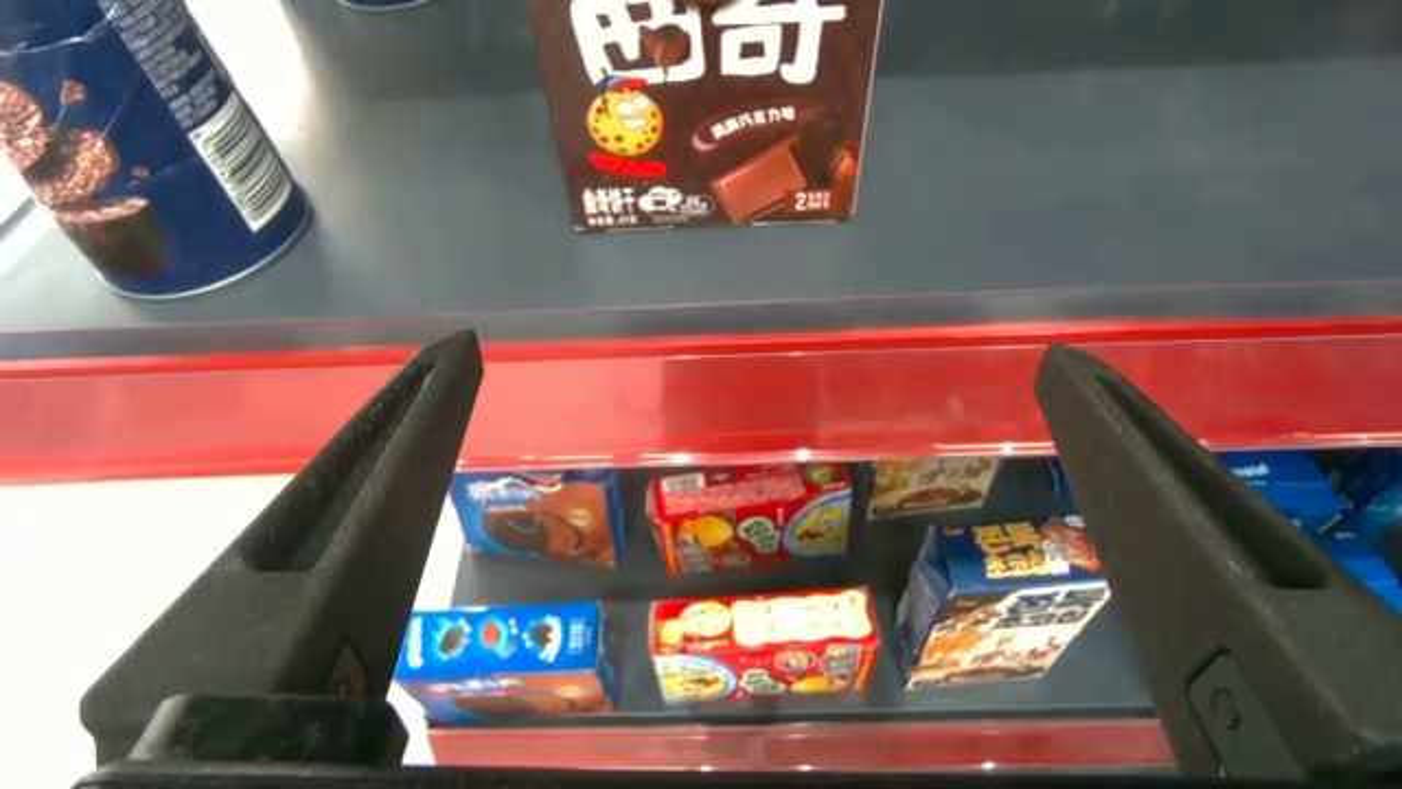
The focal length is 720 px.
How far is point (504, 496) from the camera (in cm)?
54.1
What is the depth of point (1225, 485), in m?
0.089
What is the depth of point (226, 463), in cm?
22.3
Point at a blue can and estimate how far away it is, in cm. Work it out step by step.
Location: (143, 132)
Endpoints: (34, 196), (226, 74)
Size in pixels = sqrt((226 - 34)^2 + (196 - 74)^2) = 227 px
Physical size: about 6.1 cm
Distance = focal length * physical size / size in pixels = 720 * 6.1 / 227 = 19.3 cm
